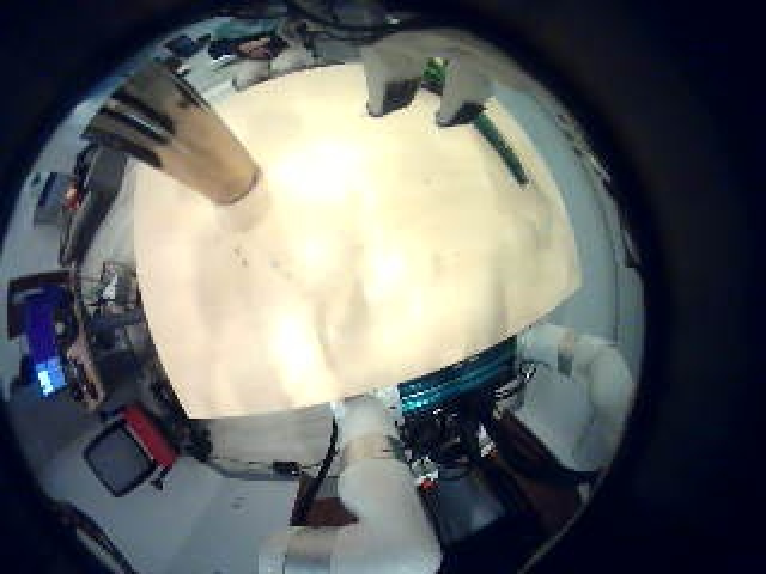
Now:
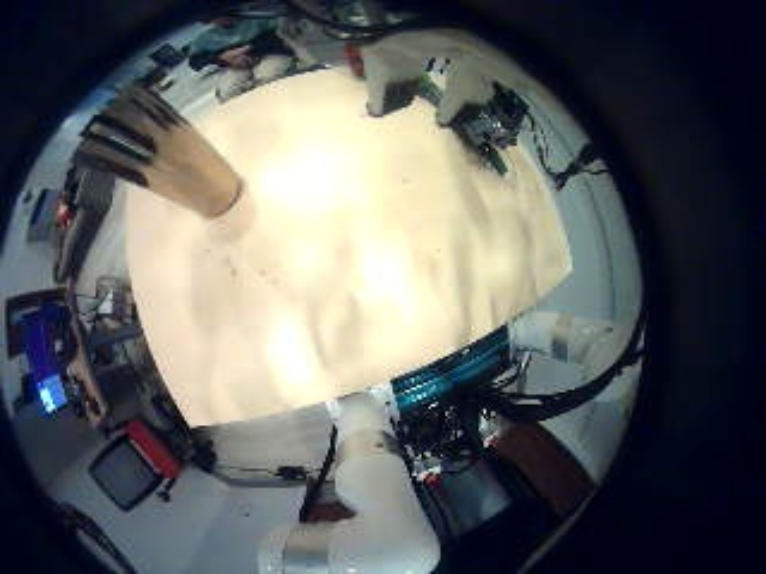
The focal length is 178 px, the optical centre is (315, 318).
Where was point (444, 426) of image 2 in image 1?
[444, 433]
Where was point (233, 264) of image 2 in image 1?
[244, 254]
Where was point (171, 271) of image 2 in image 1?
[179, 258]
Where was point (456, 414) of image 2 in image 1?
[456, 422]
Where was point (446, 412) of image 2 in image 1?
[447, 419]
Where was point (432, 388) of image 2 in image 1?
[436, 394]
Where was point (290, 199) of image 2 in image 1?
[307, 191]
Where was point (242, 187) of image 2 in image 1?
[258, 175]
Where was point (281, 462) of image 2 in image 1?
[277, 457]
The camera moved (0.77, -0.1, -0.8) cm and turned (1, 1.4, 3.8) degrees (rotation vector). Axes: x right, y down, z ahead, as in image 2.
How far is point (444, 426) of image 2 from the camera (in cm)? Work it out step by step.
Same point in image 1: (444, 433)
Lens distortion: too large to triangulate
Estimated depth: about 36.3 cm
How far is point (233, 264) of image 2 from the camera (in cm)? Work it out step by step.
Same point in image 1: (244, 254)
Lens distortion: small
Corrected for the turn = (244, 254) rotated by (-1, -1.4, -3.8) degrees = (235, 262)
Disparity in x = 235 - 233 = 2 px, too small to triangulate
Estimated depth: about 28.9 cm
